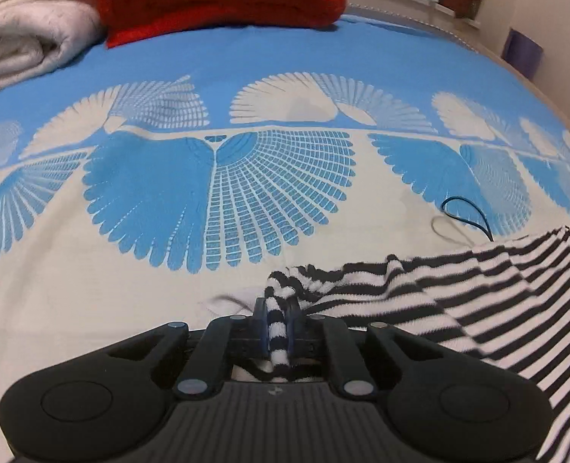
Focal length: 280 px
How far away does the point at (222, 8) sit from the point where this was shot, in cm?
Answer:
46
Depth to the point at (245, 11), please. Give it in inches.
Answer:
19
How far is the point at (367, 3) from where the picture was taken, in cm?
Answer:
87
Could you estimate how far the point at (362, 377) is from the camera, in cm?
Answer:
6
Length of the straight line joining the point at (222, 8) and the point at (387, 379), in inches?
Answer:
27
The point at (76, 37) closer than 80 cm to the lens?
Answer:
yes
